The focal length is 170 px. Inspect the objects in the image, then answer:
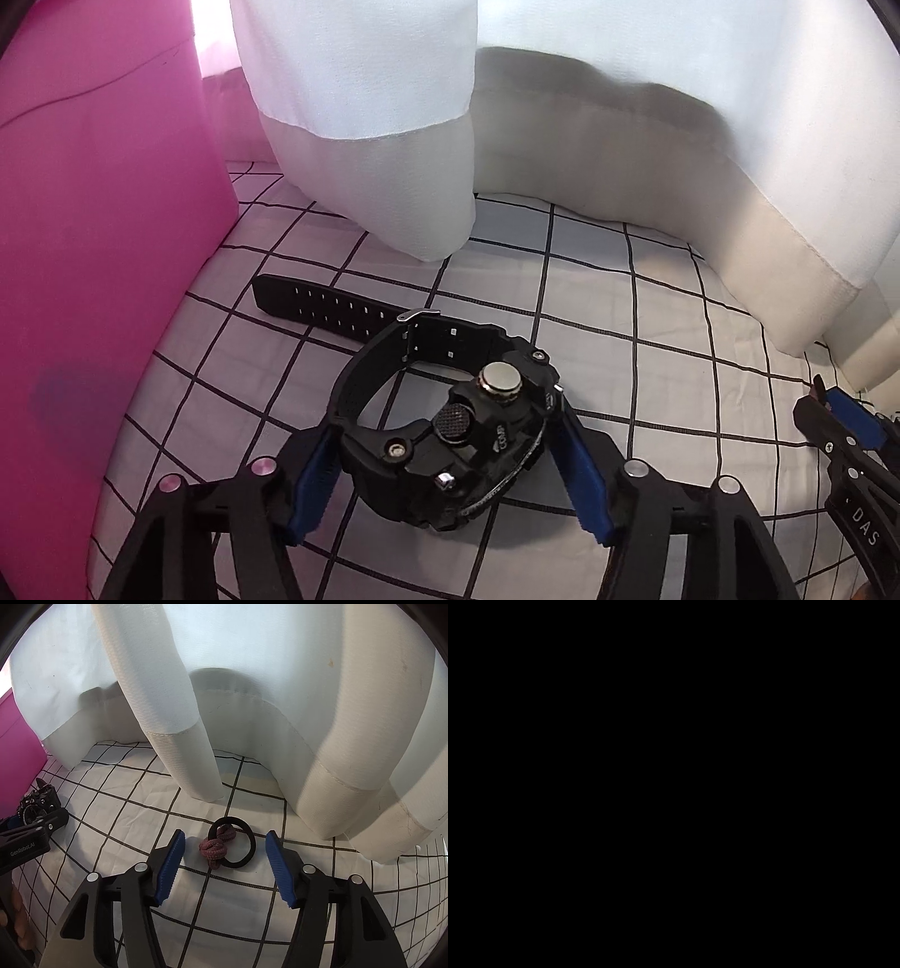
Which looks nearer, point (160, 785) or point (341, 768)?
point (341, 768)

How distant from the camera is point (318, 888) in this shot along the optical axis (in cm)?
6.1

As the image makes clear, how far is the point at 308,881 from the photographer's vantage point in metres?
0.068

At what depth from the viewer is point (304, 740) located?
0.093 meters

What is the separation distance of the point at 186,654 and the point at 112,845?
175mm

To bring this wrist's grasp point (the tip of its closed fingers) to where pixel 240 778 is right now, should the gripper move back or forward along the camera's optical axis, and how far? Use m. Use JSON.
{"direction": "forward", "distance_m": 0.031}

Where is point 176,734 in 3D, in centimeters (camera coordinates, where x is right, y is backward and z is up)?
(-2.7, -8.9, 3.4)

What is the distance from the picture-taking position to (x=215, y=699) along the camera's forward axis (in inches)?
5.52

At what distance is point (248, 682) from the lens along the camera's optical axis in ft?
0.387

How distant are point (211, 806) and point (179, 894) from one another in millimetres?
73

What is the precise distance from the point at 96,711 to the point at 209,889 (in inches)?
10.13

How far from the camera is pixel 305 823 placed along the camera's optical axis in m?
0.129

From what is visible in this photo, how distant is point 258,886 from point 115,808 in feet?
0.460

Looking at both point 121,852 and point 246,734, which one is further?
point 246,734

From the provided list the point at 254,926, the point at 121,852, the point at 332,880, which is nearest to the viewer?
the point at 332,880

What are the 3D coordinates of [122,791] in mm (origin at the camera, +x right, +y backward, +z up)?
(-103, -151, 3)

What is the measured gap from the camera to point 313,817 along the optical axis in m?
0.115

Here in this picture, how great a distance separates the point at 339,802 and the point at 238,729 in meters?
0.113

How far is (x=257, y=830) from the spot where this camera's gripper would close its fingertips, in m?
0.026

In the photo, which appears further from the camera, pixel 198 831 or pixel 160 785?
pixel 160 785

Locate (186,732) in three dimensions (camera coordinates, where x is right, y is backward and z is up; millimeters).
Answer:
(-21, -89, 34)

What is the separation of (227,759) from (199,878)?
11.8cm

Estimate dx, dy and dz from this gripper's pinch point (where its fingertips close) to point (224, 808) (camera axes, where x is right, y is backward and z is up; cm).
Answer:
(-0.1, -1.0, 2.6)

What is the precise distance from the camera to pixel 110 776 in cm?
16.5

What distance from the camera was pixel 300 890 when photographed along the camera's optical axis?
0.211ft

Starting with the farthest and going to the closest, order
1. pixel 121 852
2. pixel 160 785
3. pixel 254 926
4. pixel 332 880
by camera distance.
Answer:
pixel 160 785 → pixel 121 852 → pixel 254 926 → pixel 332 880

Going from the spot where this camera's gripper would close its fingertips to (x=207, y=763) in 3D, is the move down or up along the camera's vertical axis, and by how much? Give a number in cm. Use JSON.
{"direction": "up", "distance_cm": 5.7}
